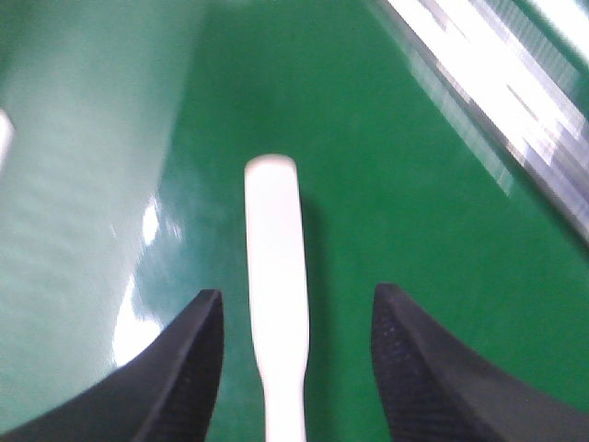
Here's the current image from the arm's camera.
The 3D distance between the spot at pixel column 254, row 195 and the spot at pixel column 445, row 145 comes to 193mm.
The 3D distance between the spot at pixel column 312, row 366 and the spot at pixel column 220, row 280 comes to 97mm.
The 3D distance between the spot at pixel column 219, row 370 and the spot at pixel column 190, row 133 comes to 323mm.
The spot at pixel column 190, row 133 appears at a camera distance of 413mm.
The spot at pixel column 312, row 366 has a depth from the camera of 341mm.
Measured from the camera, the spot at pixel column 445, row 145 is 413mm away.
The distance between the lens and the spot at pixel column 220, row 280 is 362mm.
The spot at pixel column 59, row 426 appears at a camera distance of 62mm.
